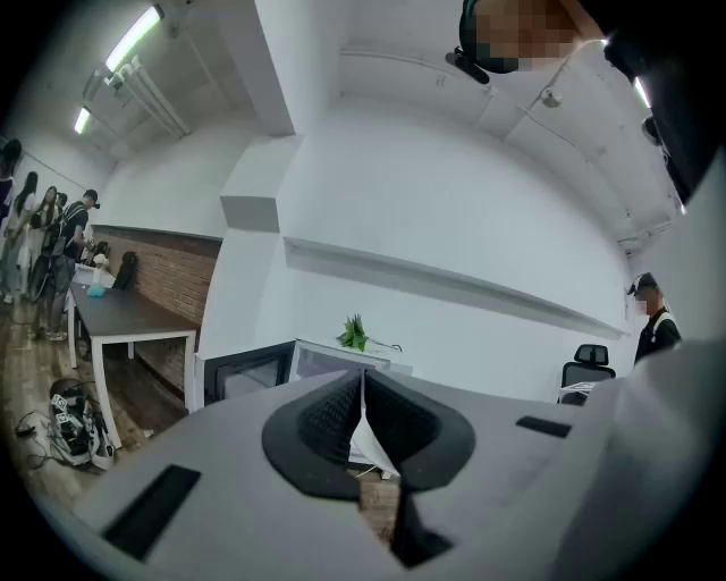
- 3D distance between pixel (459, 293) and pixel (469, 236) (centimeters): 36.8
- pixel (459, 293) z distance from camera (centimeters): 103.9
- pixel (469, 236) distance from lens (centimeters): 90.8
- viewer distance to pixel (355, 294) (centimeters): 102.9
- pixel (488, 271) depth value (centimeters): 89.0
